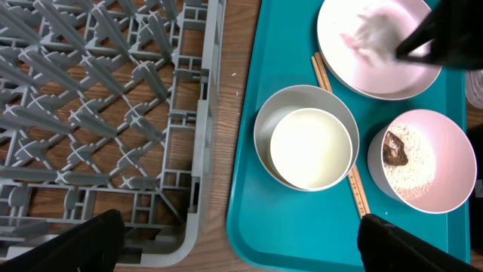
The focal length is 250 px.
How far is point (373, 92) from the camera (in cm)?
33.4
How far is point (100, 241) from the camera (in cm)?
8.0
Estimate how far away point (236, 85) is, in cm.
32.5
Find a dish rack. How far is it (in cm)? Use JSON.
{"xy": [99, 38], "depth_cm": 30.3}
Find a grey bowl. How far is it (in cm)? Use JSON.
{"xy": [299, 97], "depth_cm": 28.7}
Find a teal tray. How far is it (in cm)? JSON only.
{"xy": [292, 227], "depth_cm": 29.7}
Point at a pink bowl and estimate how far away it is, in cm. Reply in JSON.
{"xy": [447, 196], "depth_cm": 29.1}
